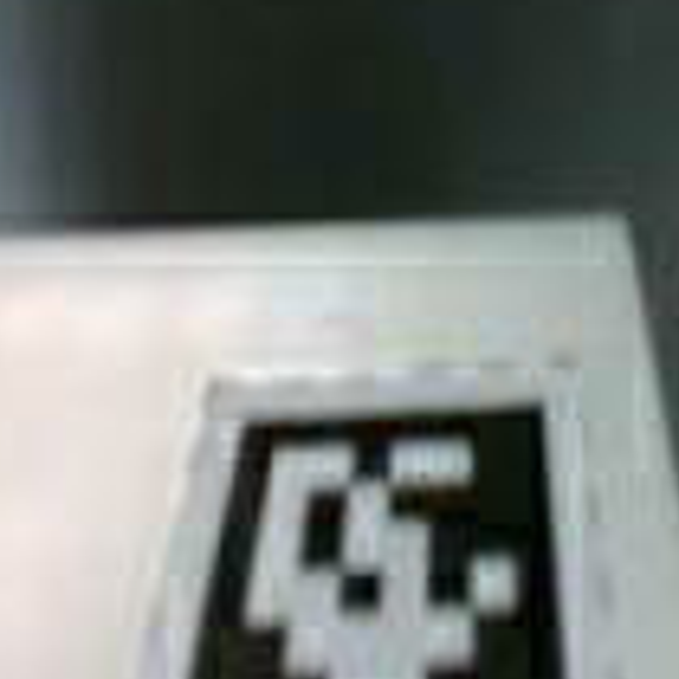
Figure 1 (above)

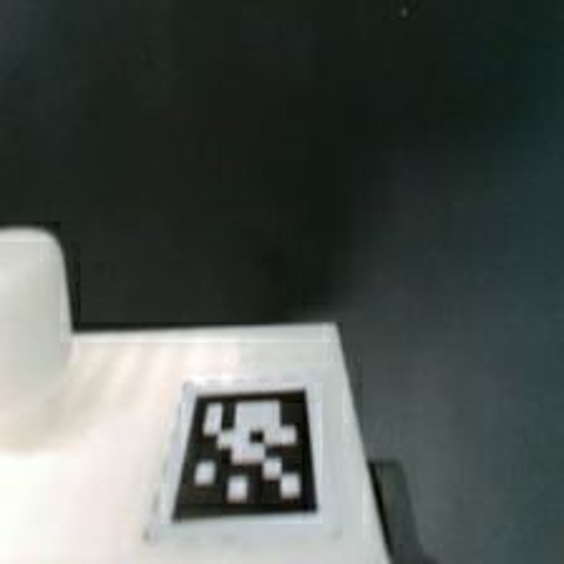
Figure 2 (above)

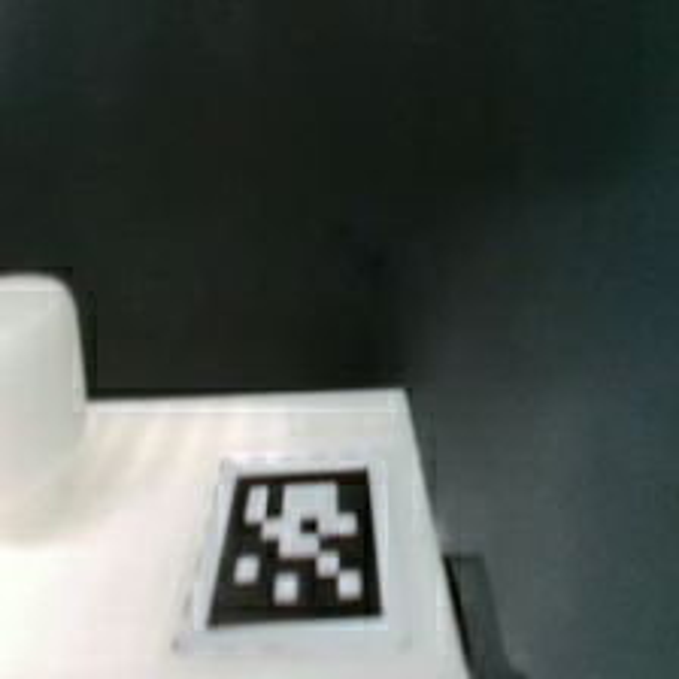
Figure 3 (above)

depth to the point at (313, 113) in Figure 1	14.2 cm.
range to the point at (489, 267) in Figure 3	10.3 cm.
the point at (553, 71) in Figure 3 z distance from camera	9.7 cm.
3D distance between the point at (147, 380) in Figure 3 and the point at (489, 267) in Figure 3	7.4 cm.
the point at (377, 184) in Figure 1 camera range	14.3 cm.
